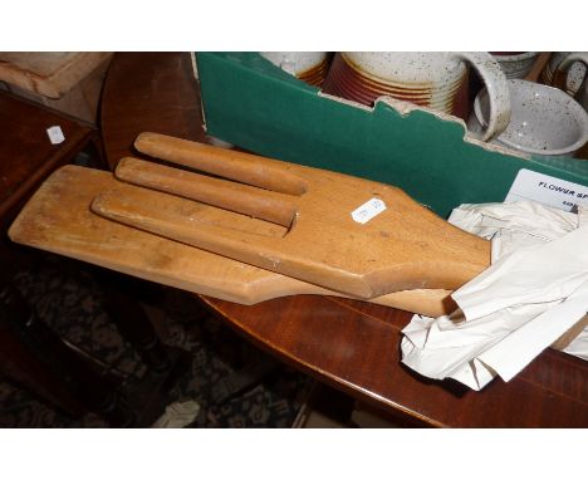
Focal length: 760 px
Q1. Depth reading at the large wooden paddle at 163,255?
(A) 931 millimetres
(B) 480 millimetres
(C) 127 millimetres
(D) 247 millimetres
A1. (B) 480 millimetres

